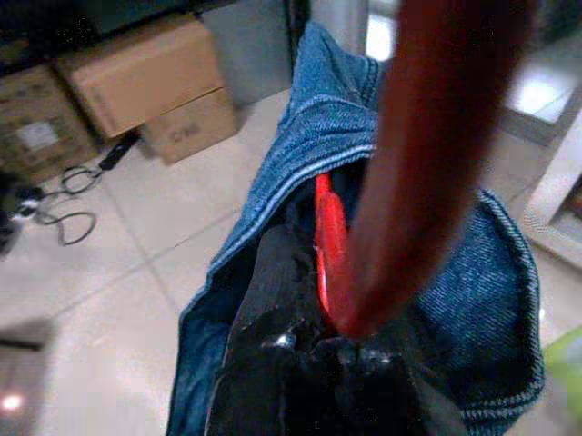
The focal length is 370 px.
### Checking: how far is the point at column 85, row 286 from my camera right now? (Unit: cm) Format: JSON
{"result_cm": 98.4}

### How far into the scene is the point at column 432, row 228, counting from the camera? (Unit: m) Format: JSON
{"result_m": 0.061}

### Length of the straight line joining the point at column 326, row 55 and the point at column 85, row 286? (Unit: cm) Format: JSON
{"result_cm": 103.2}

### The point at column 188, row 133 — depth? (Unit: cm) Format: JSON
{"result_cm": 124.1}

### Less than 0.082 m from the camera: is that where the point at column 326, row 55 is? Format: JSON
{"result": false}

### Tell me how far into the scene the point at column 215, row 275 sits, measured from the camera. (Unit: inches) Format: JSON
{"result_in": 4.6}

